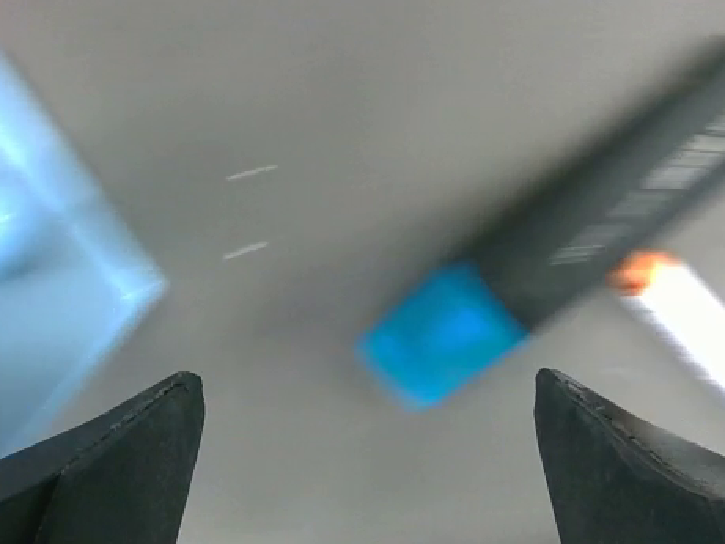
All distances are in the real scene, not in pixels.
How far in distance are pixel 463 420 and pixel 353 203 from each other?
0.228 feet

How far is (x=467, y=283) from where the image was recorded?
13.9 cm

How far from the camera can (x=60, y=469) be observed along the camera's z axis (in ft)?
0.283

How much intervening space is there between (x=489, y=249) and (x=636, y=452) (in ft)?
0.185

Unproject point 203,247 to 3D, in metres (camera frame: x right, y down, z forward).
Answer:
(-0.042, -0.006, 0.162)

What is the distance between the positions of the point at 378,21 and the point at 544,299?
71 mm

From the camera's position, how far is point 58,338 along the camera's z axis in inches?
6.36

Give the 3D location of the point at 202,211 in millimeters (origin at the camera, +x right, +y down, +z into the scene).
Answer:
(-41, -15, 158)

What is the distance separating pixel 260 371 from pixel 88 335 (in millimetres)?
49

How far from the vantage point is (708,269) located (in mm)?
146

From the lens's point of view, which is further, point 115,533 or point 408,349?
point 408,349

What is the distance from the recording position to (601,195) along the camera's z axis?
0.421ft

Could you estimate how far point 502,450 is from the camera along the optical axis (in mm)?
174

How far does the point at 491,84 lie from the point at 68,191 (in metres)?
0.109

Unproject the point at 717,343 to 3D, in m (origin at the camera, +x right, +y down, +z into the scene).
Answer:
(0.088, 0.018, 0.151)

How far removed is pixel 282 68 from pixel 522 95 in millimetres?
54

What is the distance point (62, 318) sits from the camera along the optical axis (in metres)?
0.165

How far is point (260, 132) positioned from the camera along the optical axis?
14.8 cm

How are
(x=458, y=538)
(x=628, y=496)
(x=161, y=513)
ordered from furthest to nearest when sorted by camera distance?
(x=458, y=538) > (x=161, y=513) > (x=628, y=496)

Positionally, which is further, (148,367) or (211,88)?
(148,367)

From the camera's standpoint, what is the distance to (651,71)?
0.131 m

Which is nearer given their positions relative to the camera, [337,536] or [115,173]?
[115,173]

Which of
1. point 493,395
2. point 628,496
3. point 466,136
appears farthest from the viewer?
point 493,395
